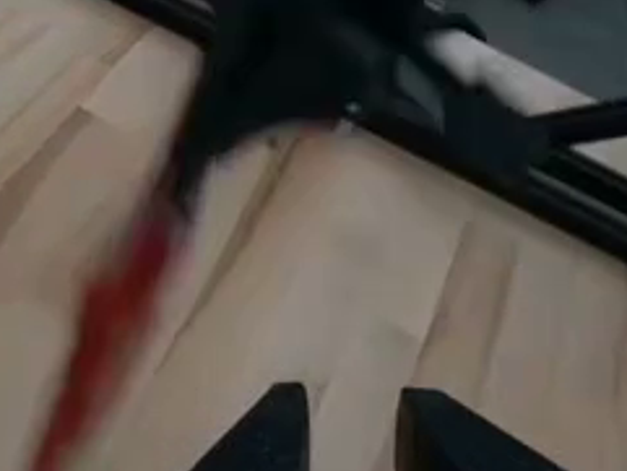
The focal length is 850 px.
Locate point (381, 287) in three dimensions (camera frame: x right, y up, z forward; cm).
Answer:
(4.5, -3.6, 57.0)

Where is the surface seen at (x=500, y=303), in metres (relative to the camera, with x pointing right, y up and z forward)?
(0.132, -0.048, 0.601)

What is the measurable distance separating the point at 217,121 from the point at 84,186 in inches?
10.21

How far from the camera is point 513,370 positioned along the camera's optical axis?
22.18 inches

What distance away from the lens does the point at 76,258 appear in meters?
0.50

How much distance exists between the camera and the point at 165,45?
2.142ft

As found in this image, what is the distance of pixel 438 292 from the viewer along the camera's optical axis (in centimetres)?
58.5

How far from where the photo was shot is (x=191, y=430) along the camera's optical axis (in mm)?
456

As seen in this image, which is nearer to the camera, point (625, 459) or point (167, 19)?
point (625, 459)

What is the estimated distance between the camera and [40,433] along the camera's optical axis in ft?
1.40

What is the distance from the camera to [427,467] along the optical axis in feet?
0.29

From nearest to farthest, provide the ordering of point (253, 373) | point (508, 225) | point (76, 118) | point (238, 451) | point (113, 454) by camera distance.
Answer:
point (238, 451), point (113, 454), point (253, 373), point (76, 118), point (508, 225)

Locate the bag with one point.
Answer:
(105,336)

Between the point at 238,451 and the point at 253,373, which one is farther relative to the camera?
the point at 253,373

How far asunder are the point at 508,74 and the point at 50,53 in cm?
40.4

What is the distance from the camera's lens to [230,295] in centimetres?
52.3

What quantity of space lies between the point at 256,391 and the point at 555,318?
9.53 inches

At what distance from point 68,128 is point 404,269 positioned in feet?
0.81
